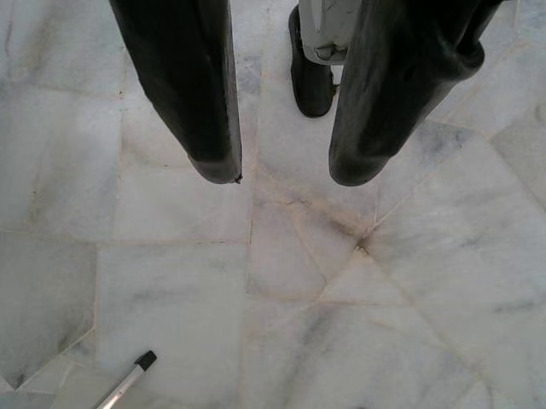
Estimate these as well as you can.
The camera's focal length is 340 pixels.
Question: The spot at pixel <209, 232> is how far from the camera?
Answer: 0.630 m.

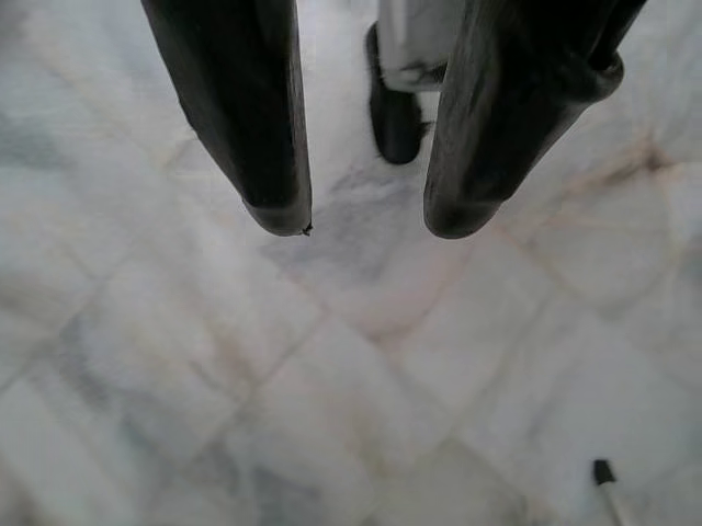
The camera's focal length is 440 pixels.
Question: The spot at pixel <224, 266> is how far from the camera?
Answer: 0.616 m.

